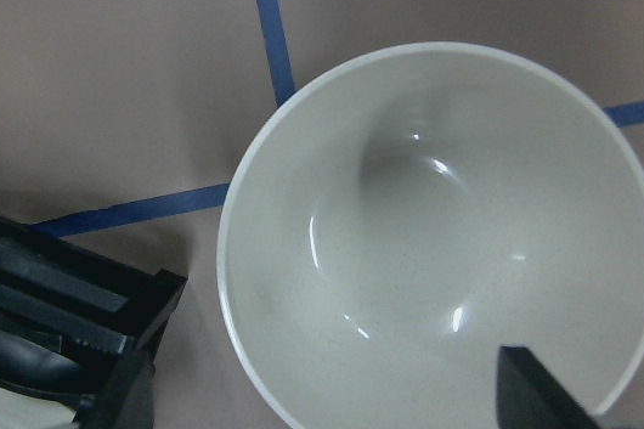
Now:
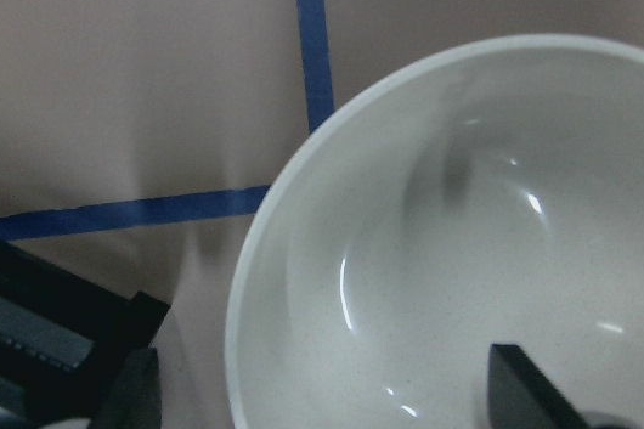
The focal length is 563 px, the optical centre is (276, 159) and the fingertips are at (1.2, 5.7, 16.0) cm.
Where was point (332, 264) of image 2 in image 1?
[304, 230]
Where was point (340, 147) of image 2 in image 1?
[295, 137]
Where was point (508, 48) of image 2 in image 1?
[411, 52]
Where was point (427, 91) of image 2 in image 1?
[357, 90]
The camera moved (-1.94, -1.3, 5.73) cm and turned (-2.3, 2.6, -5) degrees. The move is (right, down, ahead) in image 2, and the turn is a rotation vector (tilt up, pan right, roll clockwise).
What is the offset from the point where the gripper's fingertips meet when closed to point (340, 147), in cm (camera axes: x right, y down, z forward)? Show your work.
Match in image 1: (295, 137)
Lens distortion: small
Without the rotation = (295, 137) rotated by (2.3, -2.6, 5) degrees = (272, 115)
Shift in x = 272 - 340 = -68 px
Pixels from centre = 272 - 276 = -4 px
Depth = (focal length * move right - pixels from centre * move ahead) / shift = (563 * (-1.94) - (-4) * 5.73) / (-68) = (-1092.22 - (-22.92)) / (-68) = -1069.3 / (-68) = 15.7 cm
Right of the camera = (x - centre x) * depth / focal length = (340 - 276) * 15.7 / 563 = 1.8 cm
Down from the camera = (y - centre y) * depth / focal length = (147 - 159) * 15.7 / 563 = -0.3 cm
Offset = (right, down, depth) - fingertips = (1.8, -0.3, 15.7) - (1.2, 5.7, 16.0) = (0.6, -6.0, -0.3) cm
Between the fingers? no
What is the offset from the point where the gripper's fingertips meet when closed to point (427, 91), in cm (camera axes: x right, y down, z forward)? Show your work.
Match in image 1: (357, 90)
Lens distortion: small
Without the rotation = (357, 90) rotated by (2.3, -2.6, 5) degrees = (338, 74)
Shift in x = 338 - 427 = -89 px
Pixels from centre = 338 - 276 = 62 px
Depth = (focal length * move right - pixels from centre * move ahead) / shift = (563 * (-1.94) - 62 * 5.73) / (-89) = (-1092.22 - 355.26) / (-89) = -1447.48 / (-89) = 16.3 cm
Right of the camera = (x - centre x) * depth / focal length = (427 - 276) * 16.3 / 563 = 4.4 cm
Down from the camera = (y - centre y) * depth / focal length = (91 - 159) * 16.3 / 563 = -2.0 cm
Offset = (right, down, depth) - fingertips = (4.4, -2.0, 16.3) - (1.2, 5.7, 16.0) = (3.2, -7.7, 0.3) cm
Between the fingers? no
